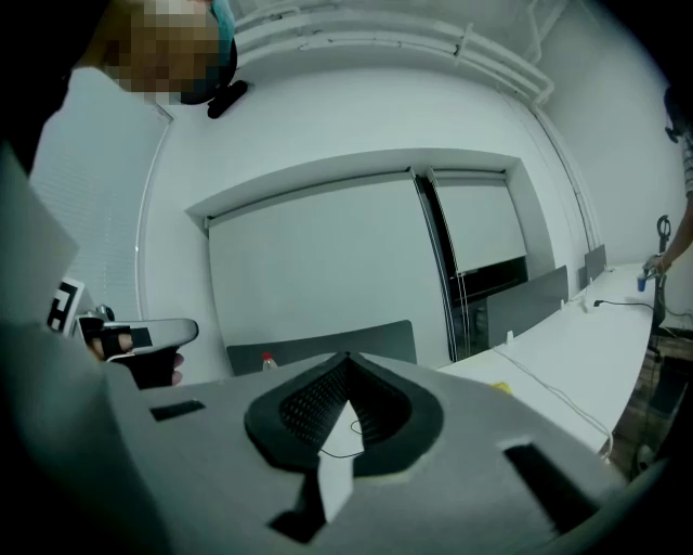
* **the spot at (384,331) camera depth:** 22.0 in
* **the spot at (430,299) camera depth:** 29.4 in
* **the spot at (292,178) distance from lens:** 29.4 in
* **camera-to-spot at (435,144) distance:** 25.5 in
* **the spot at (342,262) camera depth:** 30.7 in
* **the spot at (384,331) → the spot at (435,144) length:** 36.7 in
